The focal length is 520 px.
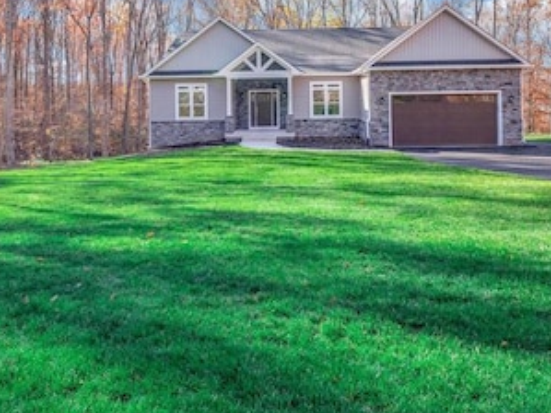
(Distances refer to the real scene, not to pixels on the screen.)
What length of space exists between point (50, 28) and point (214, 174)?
20881 millimetres

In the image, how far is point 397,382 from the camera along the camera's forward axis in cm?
288

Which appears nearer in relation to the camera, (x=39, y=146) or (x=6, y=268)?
(x=6, y=268)

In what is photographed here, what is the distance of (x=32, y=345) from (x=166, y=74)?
19.1 m

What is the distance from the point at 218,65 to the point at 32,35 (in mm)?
13162

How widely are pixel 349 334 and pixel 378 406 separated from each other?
0.79 m

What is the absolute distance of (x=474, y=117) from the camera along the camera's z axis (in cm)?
1822

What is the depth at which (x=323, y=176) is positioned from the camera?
35.0 feet

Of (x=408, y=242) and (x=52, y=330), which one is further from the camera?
(x=408, y=242)

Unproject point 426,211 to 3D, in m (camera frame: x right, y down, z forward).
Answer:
(2.03, 0.03, 6.99)

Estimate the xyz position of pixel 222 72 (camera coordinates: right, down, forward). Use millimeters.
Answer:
(-2119, -5409, 20300)

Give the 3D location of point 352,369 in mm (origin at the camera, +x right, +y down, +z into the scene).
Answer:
(434, 881, 3015)

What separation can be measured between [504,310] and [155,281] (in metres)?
2.72

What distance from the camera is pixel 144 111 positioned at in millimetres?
31687

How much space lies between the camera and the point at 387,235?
18.8ft

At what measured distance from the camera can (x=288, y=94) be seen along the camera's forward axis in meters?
20.8

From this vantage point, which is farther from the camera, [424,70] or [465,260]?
[424,70]

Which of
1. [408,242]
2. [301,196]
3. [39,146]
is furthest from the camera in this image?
[39,146]

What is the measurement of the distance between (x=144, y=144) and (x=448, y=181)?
21966 millimetres

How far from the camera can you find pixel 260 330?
352cm

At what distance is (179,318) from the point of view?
12.3 feet

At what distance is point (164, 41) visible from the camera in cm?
2973

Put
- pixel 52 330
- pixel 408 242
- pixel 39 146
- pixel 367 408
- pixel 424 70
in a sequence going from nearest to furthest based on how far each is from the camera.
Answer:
1. pixel 367 408
2. pixel 52 330
3. pixel 408 242
4. pixel 424 70
5. pixel 39 146
